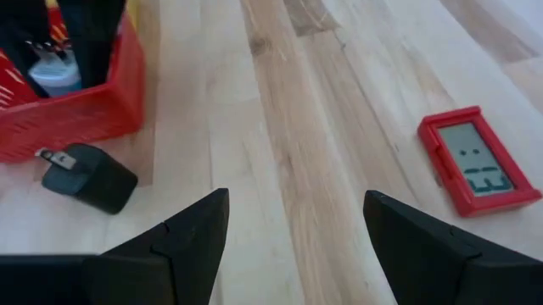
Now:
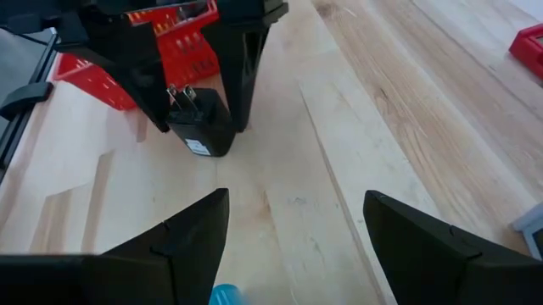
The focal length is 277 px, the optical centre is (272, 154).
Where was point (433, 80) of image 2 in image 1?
[340, 154]
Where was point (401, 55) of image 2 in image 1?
[317, 117]
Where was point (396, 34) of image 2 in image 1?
[319, 90]
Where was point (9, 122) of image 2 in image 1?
out of view
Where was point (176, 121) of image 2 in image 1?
[53, 183]
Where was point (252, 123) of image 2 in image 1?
[154, 177]
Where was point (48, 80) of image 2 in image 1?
out of view
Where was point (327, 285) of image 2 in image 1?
out of view
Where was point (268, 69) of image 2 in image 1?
[184, 112]
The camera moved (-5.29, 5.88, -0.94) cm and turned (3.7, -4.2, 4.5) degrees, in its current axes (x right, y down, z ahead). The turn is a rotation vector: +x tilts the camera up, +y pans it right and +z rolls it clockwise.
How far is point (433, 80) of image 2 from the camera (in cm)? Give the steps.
In image 1: (340, 154)
Lens distortion: small
Corrected for the turn = (340, 154) rotated by (-3.7, 4.2, -4.5) degrees = (363, 166)
Parallax in y = 166 - 80 = 86 px
Pixels from centre = 166 - 154 = 12 px
Depth = (focal length * move down - pixels from centre * move ahead) / parallax = (277 * 5.88 - 12 * (-0.94)) / 86 = (1628.76 - (-11.28)) / 86 = 1640.04 / 86 = 19.1 cm
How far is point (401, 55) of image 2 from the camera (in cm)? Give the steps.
In image 1: (317, 117)
Lens distortion: small
Corrected for the turn = (317, 117) rotated by (-3.7, 4.2, -4.5) degrees = (335, 130)
Parallax in y = 130 - 55 = 75 px
Pixels from centre = 130 - 154 = -24 px
Depth = (focal length * move down - pixels from centre * move ahead) / parallax = (277 * 5.88 - (-24) * (-0.94)) / 75 = (1628.76 - 22.56) / 75 = 1606.2 / 75 = 21.4 cm
